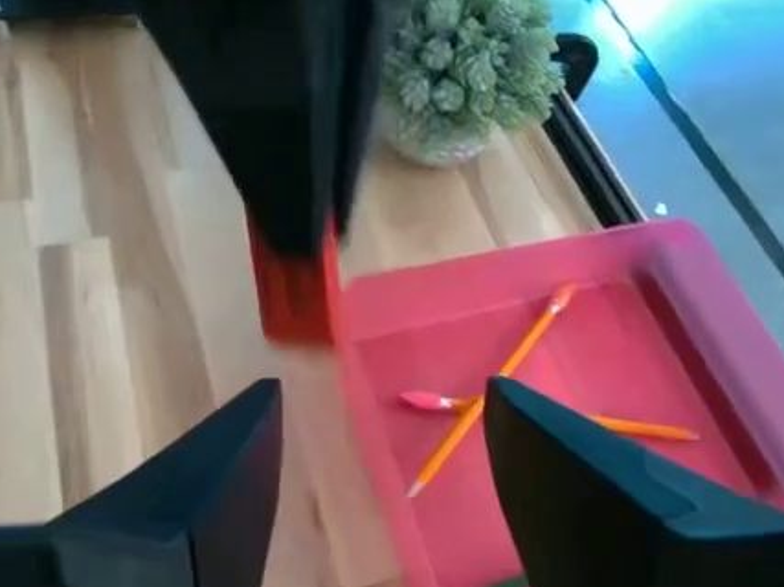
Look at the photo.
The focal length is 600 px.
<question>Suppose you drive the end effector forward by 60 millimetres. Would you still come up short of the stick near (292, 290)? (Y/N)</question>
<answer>N</answer>
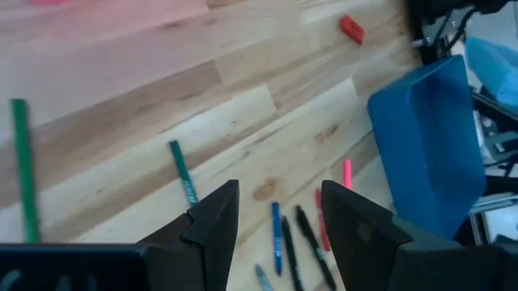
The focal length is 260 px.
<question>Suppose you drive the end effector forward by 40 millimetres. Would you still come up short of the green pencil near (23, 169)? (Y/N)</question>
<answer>Y</answer>
